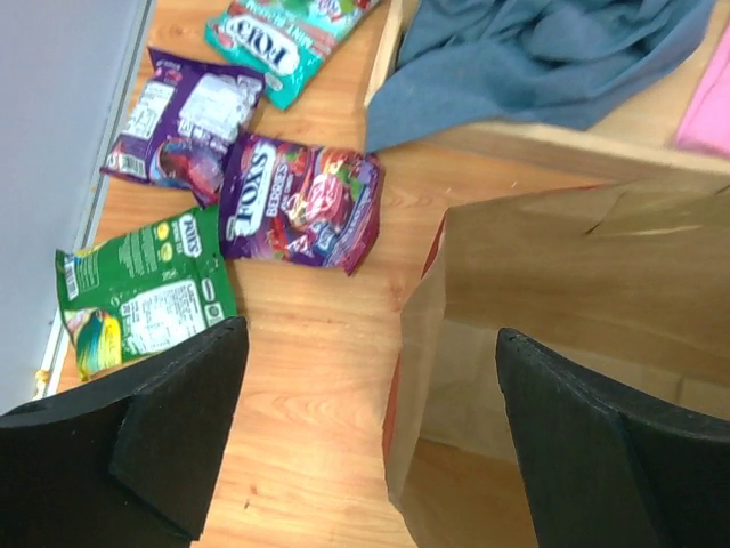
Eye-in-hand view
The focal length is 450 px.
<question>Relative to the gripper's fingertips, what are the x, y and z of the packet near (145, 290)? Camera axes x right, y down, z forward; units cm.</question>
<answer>[-21.6, -0.7, 27.4]</answer>
